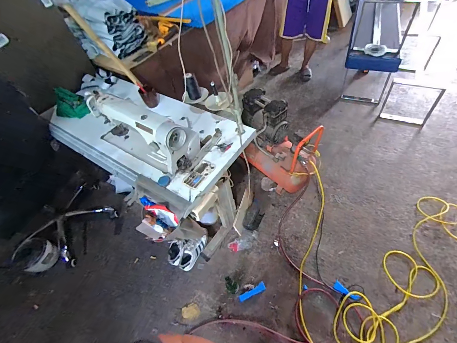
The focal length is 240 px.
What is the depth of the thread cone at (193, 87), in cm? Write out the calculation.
Edges: (187, 73), (196, 101)
True size: about 13.4 cm
Apparent size = sqrt((196 - 187)^2 + (101 - 73)^2) = 29 px
Depth = focal length * true size / apparent size = 240 * 13.4 / 29 = 110.9 cm
